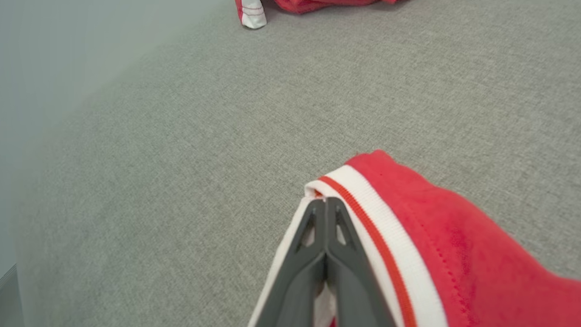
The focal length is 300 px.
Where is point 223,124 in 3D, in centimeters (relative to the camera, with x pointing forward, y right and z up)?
(23.0, -5.0, 2.9)

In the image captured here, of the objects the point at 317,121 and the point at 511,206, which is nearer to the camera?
the point at 511,206

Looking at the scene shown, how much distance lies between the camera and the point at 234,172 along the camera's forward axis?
19.1 centimetres

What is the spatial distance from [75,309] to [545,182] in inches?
9.92

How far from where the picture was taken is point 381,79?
0.199 metres

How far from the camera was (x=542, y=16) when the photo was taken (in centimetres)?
18.8

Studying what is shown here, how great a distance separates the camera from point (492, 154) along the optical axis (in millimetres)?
135

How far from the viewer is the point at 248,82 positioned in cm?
25.6

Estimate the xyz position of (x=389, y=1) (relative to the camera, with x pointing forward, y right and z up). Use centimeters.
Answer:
(24.9, 8.2, 13.4)

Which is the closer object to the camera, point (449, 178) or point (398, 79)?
point (449, 178)

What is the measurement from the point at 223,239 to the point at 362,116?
4.27 inches

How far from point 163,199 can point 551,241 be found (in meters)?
0.208

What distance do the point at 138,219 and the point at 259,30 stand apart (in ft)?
0.721

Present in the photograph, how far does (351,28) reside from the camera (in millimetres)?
256

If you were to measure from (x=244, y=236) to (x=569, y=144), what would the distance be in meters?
0.162

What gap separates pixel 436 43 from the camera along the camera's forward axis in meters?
0.205

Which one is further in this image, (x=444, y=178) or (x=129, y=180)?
(x=129, y=180)

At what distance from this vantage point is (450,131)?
5.99 inches

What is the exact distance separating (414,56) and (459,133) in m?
0.079

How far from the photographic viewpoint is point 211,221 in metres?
0.173

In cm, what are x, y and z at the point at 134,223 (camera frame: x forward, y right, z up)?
(19.9, -10.1, -4.0)
